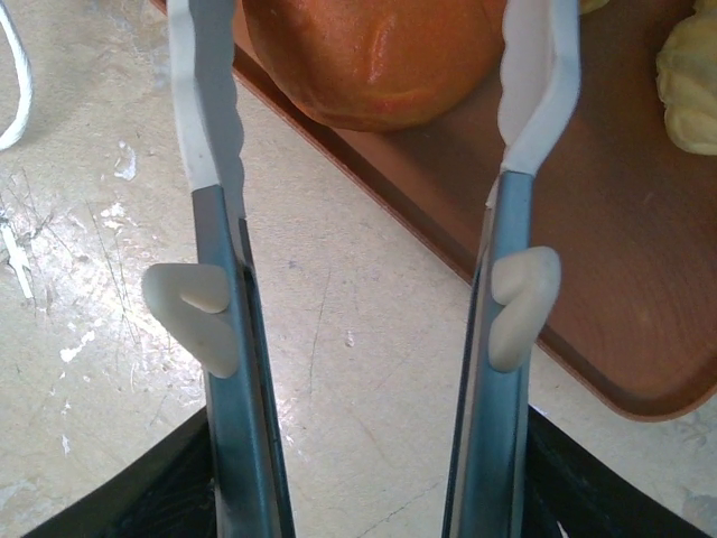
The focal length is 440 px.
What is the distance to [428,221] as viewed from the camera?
0.186 meters

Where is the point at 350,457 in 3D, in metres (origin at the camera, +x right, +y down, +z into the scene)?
(-0.004, 0.092, 0.211)

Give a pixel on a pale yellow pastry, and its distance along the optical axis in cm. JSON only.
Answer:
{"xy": [689, 67], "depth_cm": 15.9}

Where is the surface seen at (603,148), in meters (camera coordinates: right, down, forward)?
(0.104, -0.050, 0.185)

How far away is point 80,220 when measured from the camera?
0.589 feet

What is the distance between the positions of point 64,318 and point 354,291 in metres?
0.126

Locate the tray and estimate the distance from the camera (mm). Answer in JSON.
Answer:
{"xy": [627, 281], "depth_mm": 199}

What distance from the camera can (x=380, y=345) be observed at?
0.200 meters

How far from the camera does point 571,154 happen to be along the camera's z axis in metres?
0.184

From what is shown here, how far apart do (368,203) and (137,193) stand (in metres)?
0.095

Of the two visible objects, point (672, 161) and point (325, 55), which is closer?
point (325, 55)

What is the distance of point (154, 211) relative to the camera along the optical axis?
181mm

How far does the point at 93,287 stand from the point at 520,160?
17.9cm

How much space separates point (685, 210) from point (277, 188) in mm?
179

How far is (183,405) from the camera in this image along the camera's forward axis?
19.9 cm

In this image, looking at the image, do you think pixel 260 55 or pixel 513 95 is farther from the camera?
pixel 260 55

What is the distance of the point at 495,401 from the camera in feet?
0.220

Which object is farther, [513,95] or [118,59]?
[118,59]

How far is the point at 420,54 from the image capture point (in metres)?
0.127
